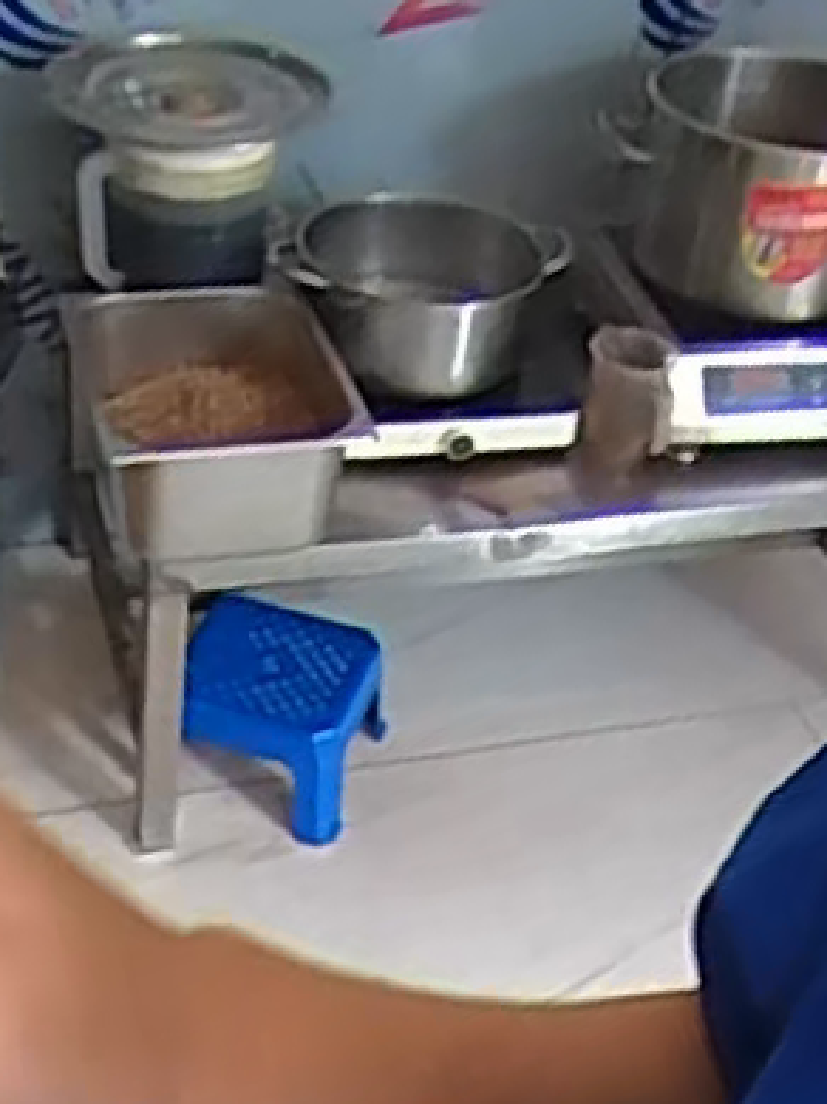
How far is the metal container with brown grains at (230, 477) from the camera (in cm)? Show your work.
Edges: (70, 425), (370, 423)
True span ≈ 30.7 cm
Apparent span = √((370 - 70)² + (425 - 423)²) = 300 px
Focal length ≈ 1720 px
Distance from the camera = focal length · true span / apparent span = 1720 · 30.7 / 300 = 176.0 cm
